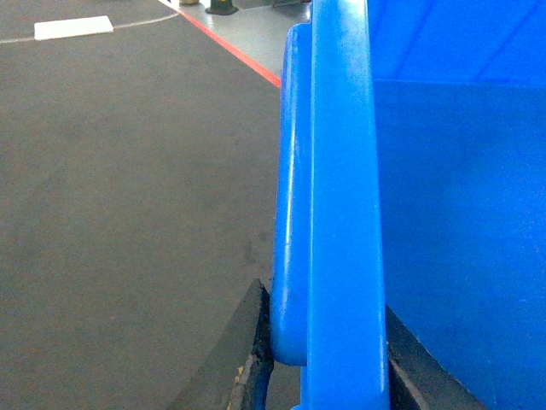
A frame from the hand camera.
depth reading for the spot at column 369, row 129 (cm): 8
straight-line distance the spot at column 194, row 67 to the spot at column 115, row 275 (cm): 63
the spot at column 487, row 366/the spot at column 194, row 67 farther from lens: spot at column 194, row 67
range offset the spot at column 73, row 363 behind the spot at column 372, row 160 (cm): 25
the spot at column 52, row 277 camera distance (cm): 40
